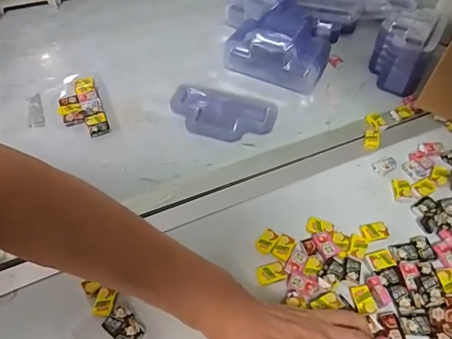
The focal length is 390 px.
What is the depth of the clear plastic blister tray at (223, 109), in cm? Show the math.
Endpoints: (170, 104), (273, 127)
Real size ≈ 14.1 cm
Size in pixels = √((273 - 170)² + (127 - 104)²) = 106 px
Distance from the camera = focal length · real size / size in pixels = 390 · 14.1 / 106 = 51.9 cm
